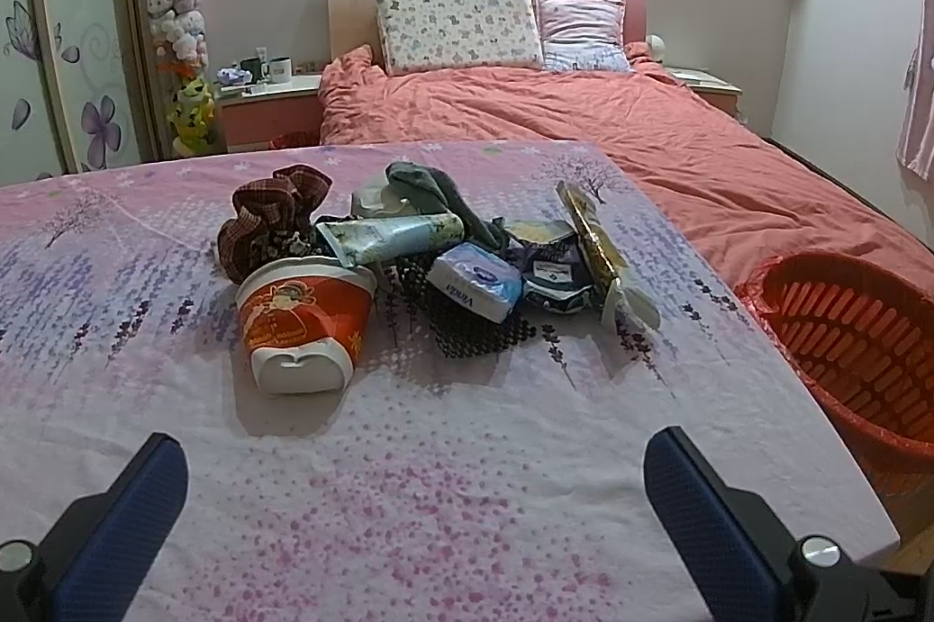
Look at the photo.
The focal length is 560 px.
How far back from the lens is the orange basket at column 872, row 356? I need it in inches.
Around 17.6 in
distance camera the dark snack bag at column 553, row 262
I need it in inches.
Around 14.9 in
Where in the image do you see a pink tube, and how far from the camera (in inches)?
No pink tube in this image
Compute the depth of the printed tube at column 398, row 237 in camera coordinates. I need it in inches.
Around 13.6 in
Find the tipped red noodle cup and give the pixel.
column 303, row 322
